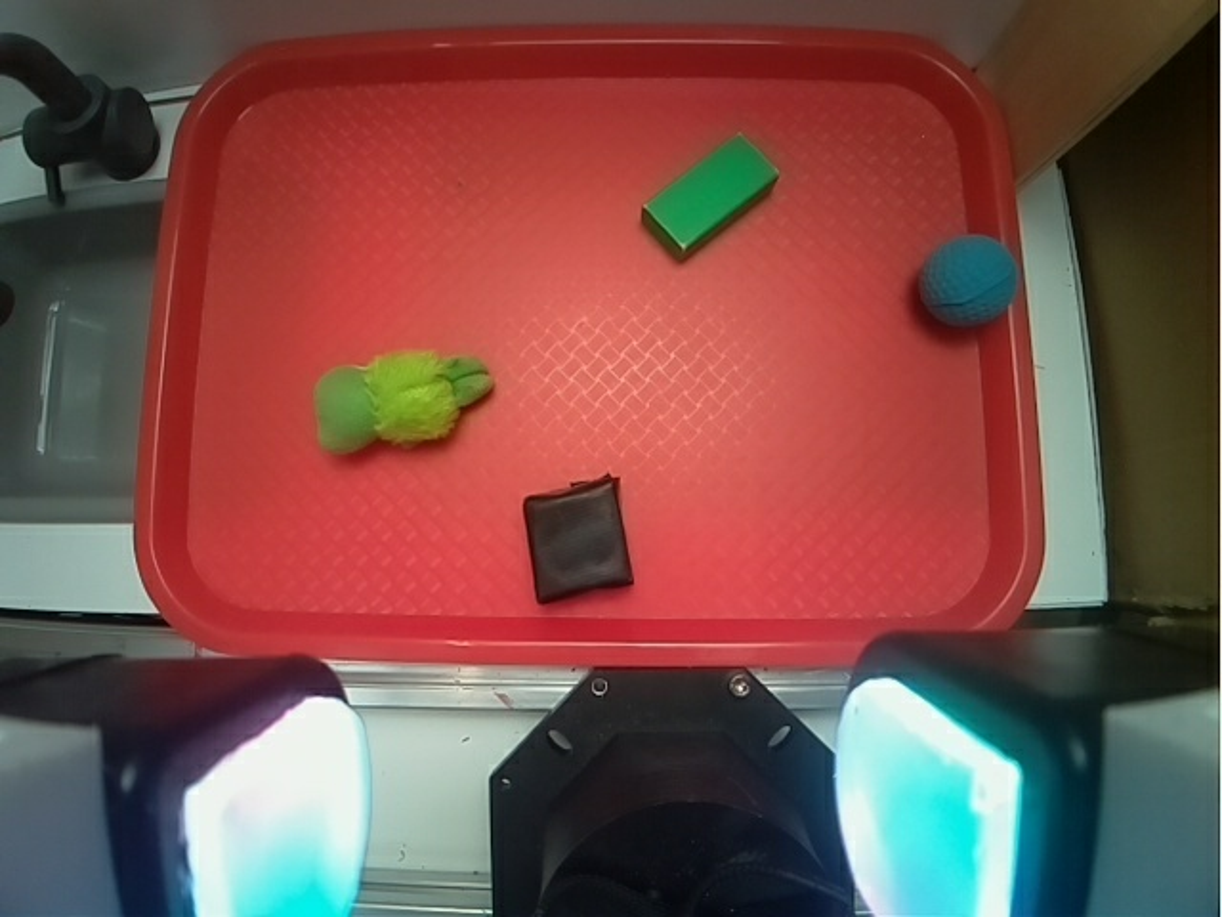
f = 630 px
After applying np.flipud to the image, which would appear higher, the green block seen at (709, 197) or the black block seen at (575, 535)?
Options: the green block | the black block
the black block
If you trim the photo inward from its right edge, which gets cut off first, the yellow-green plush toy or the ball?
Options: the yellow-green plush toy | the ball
the ball
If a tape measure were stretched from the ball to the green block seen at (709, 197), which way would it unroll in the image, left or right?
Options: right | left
left
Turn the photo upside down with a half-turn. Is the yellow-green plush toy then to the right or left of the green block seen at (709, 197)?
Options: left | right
right
